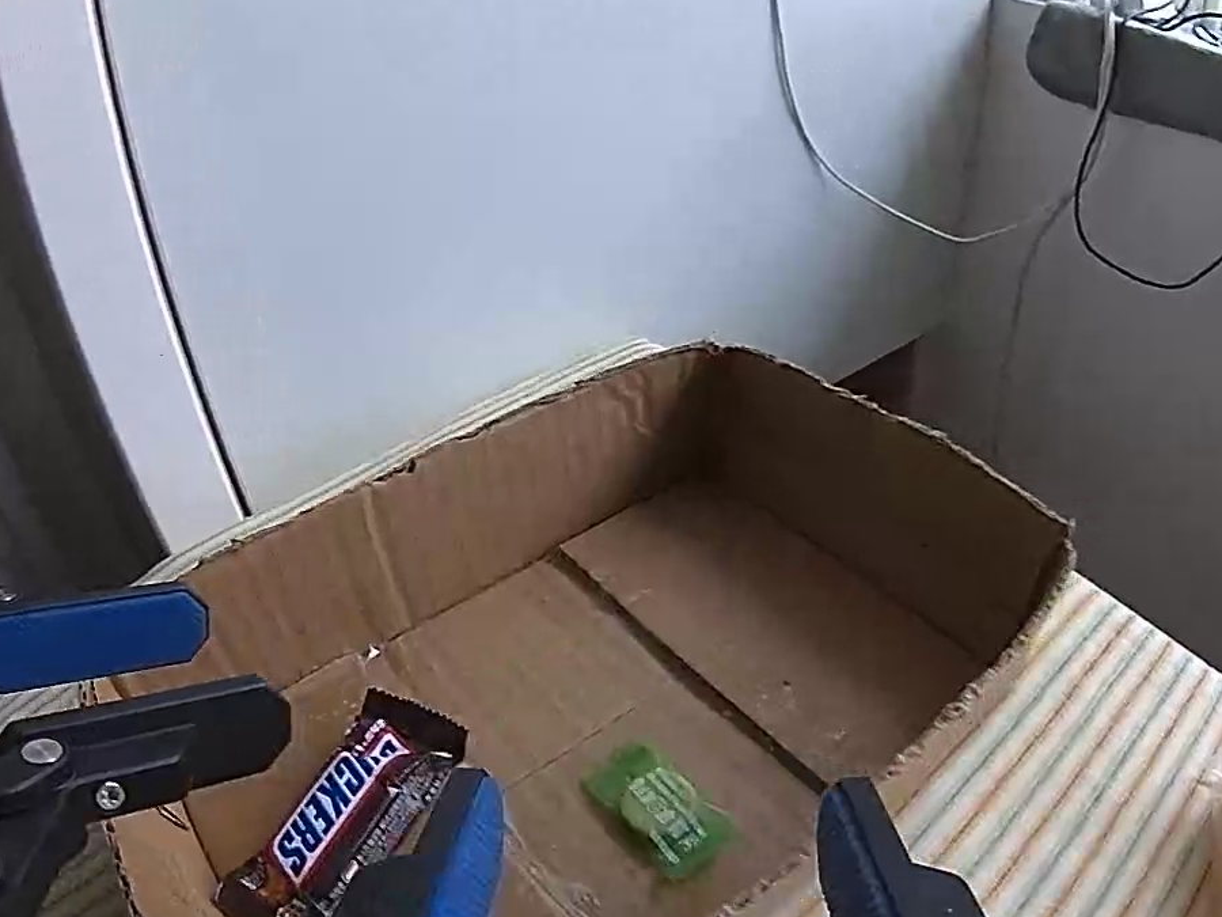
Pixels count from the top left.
Based on the image, is the small green candy at (663, 813) more than 1.3 centimeters across? yes
Hey, in this wrist-cam shot, is the small green candy at (663, 813) down or up from the open cardboard box at (989, 541)? down
Taking the small green candy at (663, 813) as the fixed target, in which direction, right or left, must the open cardboard box at (989, 541) travel within the frame? left
